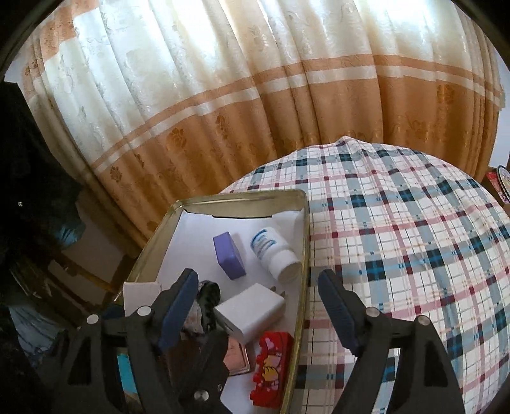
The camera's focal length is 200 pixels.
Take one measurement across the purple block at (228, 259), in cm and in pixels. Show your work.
Physical size ≈ 5.3 cm
Edges: (219, 234), (236, 279)
Size in pixels = √((236 − 219)² + (279 − 234)²) = 48 px
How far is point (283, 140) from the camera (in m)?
0.54
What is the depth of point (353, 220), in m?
0.23
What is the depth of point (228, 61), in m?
0.39
